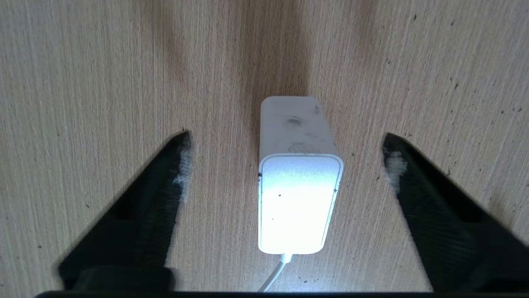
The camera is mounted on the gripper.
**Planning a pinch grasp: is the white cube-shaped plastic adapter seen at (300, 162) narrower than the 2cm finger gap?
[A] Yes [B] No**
[B] No

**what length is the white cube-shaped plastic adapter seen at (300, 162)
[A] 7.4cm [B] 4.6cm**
[A] 7.4cm

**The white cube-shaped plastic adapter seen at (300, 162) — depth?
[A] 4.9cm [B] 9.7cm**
[B] 9.7cm

